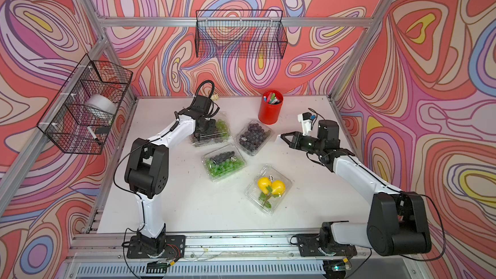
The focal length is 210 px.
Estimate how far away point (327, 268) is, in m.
0.73
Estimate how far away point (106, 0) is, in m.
0.85
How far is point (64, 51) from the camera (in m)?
0.74
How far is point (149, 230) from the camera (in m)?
0.62
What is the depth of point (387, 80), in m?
0.84
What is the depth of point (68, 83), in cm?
74.3
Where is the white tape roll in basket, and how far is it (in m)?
(102, 103), 0.754 m
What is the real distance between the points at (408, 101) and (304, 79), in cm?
50.3
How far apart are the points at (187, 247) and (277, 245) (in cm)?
32.9
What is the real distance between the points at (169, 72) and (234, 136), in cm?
50.2
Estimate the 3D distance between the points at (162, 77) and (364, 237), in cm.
107.6
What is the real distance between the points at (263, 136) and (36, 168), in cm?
83.9
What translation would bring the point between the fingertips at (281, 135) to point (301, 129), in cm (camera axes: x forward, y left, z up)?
-8.2, -5.6, 3.0
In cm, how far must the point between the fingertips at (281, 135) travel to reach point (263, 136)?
13.4
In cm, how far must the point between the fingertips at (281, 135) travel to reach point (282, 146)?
17.5
